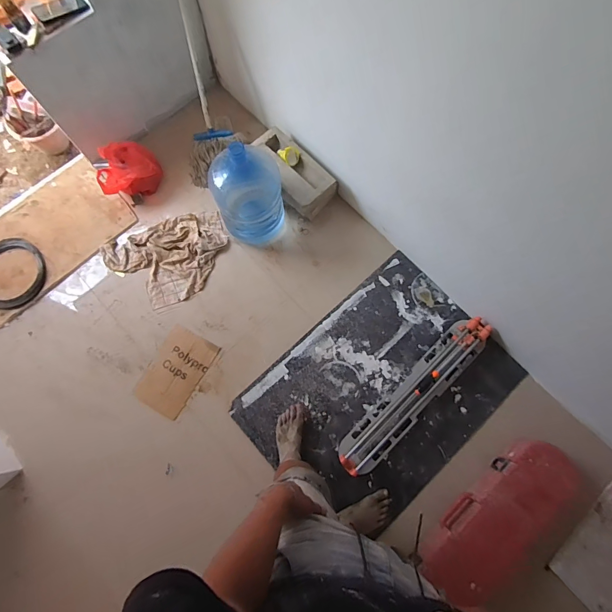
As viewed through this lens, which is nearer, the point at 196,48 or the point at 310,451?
the point at 310,451

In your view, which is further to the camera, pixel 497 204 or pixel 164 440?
pixel 164 440

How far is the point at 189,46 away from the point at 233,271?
2.820 ft

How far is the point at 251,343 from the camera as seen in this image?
1.516m

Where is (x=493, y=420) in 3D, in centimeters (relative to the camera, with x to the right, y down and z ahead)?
(70.3, 43.2, 141.2)

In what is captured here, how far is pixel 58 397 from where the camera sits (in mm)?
1410

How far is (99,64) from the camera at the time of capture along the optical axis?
138.5 centimetres

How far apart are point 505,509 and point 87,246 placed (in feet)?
6.117

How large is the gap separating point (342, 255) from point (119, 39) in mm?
1142

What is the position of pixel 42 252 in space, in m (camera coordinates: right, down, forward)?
(-1.094, -0.223, 1.561)

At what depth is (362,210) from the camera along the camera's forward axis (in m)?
1.639

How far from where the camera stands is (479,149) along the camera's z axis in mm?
1084

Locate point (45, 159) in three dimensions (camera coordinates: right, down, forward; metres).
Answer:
(-1.235, -0.694, 1.779)

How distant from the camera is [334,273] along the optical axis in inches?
62.46

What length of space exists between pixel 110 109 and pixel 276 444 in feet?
4.911

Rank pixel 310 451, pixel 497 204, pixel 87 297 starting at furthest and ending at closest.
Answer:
pixel 87 297, pixel 310 451, pixel 497 204

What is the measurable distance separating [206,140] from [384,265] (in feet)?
3.097

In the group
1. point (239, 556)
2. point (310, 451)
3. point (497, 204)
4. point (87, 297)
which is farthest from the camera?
point (87, 297)

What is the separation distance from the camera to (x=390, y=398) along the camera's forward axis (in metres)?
1.431

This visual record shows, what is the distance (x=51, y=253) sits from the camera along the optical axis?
1567mm

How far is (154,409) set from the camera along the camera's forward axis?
1.425 m

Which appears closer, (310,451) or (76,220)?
(310,451)

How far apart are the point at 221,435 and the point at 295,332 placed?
478 mm
